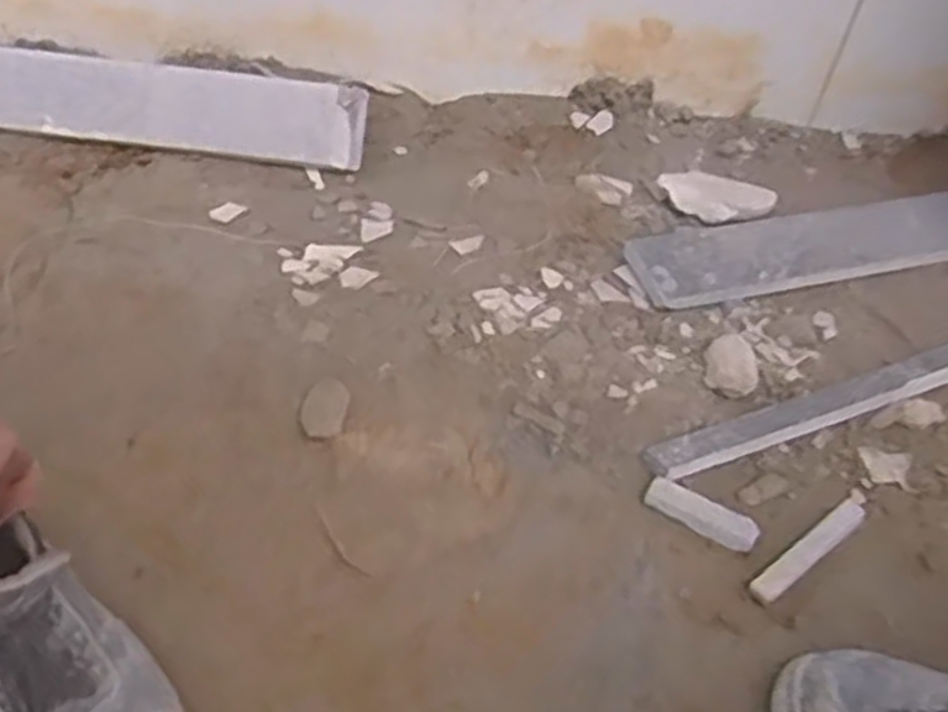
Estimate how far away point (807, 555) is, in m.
0.784
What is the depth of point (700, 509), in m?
0.797
